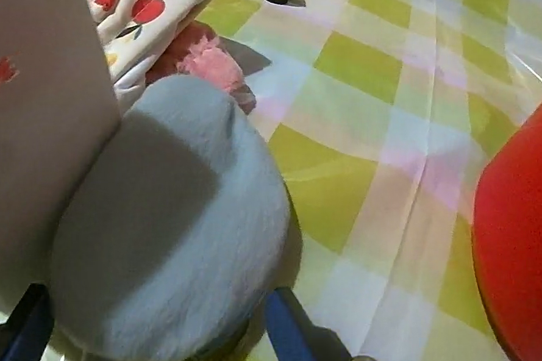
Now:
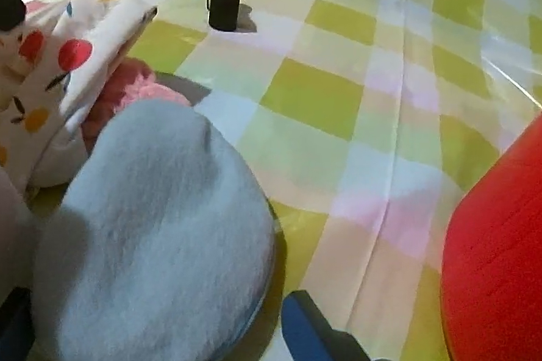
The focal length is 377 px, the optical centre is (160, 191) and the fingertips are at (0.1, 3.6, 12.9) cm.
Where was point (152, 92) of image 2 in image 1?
[212, 56]
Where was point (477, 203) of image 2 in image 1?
[501, 167]
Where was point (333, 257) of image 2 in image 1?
[382, 198]
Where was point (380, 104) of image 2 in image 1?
[416, 78]
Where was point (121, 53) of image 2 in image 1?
[191, 14]
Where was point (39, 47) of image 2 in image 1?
out of view
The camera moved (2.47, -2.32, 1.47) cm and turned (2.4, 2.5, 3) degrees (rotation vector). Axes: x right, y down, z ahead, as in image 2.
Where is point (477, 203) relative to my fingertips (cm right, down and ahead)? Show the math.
Match in image 1: (501, 167)
Lens distortion: too large to triangulate
Depth by eye ~ 11.9 cm
Right of the camera ~ 13.7 cm
Down from the camera ~ 0.5 cm
Offset = (right, down, depth) - fingertips = (13.7, 0.5, 11.9) - (0.1, 3.6, 12.9) = (13.6, -3.1, -1.0) cm
Would the fingertips close on that exact spot? no
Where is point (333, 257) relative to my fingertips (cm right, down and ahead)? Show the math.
Match in image 1: (382, 198)
Lens distortion: too large to triangulate
Depth by eye ~ 14.7 cm
Right of the camera ~ 7.4 cm
Down from the camera ~ 2.8 cm
Offset = (right, down, depth) - fingertips = (7.4, 2.8, 14.7) - (0.1, 3.6, 12.9) = (7.3, -0.8, 1.8) cm
Would the fingertips close on that exact spot? no
